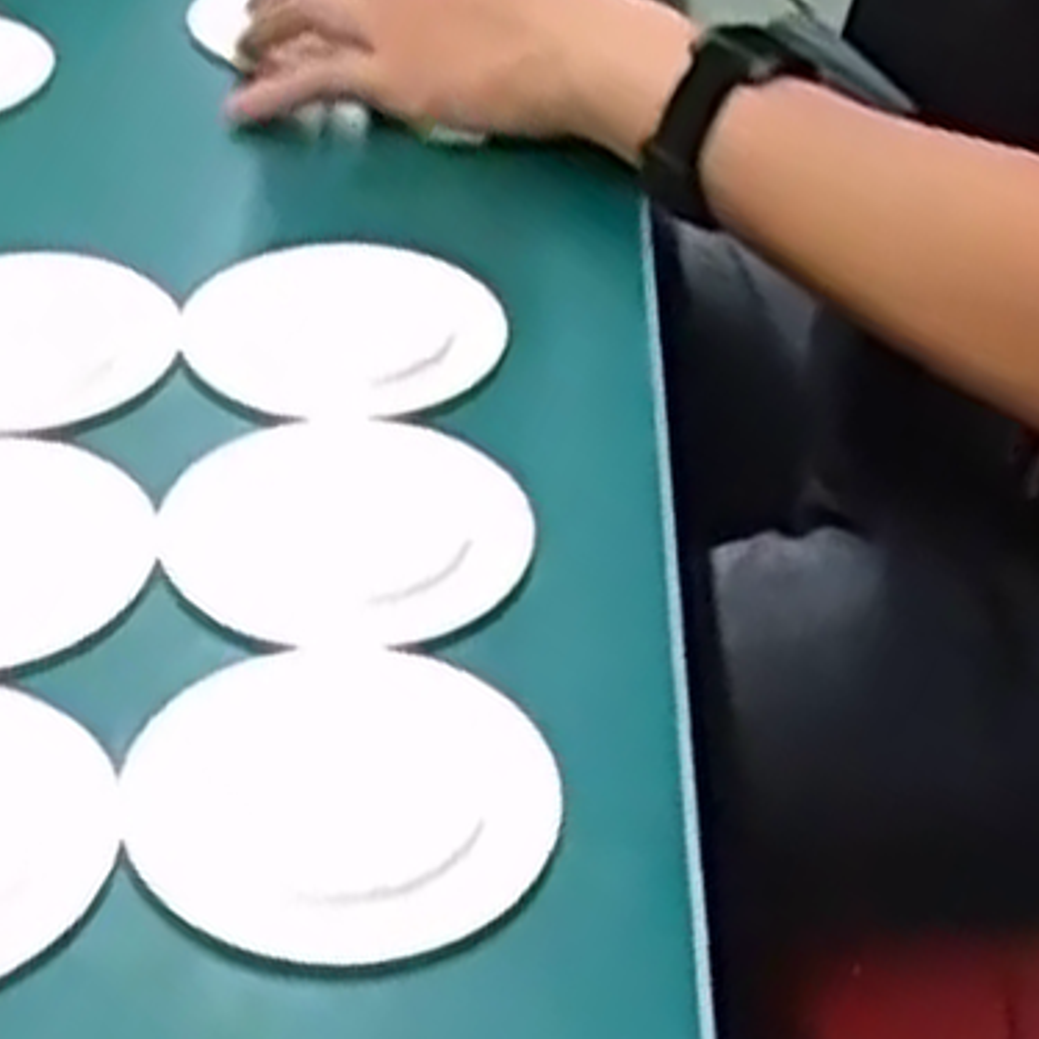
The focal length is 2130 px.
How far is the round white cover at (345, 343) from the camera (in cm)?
68.9
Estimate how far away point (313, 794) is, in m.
0.51
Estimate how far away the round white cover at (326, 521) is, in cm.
60.7
